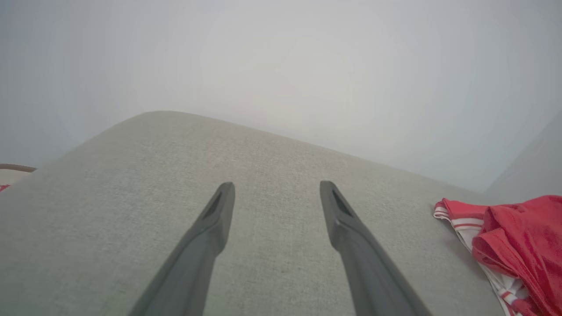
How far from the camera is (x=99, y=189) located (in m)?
0.22

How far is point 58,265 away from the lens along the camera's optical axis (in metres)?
0.16

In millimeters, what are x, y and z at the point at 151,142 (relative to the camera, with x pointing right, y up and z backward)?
(-183, 13, -305)

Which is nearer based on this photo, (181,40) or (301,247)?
(301,247)

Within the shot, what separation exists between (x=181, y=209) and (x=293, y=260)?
122 millimetres

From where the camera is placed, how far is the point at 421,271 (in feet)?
0.68

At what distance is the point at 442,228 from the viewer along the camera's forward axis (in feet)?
0.84

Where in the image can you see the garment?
[518,246]

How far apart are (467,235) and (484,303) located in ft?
0.26

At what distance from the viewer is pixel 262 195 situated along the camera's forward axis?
0.25 metres

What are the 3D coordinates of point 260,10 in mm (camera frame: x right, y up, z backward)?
(-42, 316, -475)

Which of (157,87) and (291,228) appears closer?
(291,228)

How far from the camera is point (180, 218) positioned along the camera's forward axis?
0.21 metres

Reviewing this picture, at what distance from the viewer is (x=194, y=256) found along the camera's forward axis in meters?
0.07

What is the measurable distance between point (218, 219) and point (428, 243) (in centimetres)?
25.8

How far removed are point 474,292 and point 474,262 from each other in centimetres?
4.0

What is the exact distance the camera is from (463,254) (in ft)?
0.76

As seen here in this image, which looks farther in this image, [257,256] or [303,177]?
[303,177]
